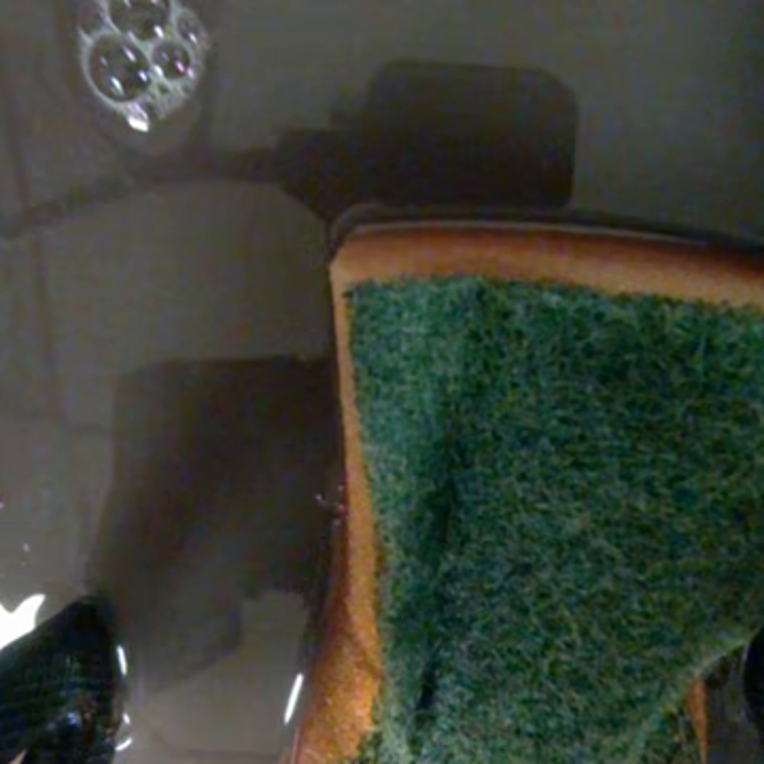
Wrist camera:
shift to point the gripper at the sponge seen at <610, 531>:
2.0 centimetres to the right, 2.3 centimetres up
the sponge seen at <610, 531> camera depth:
7.8 centimetres
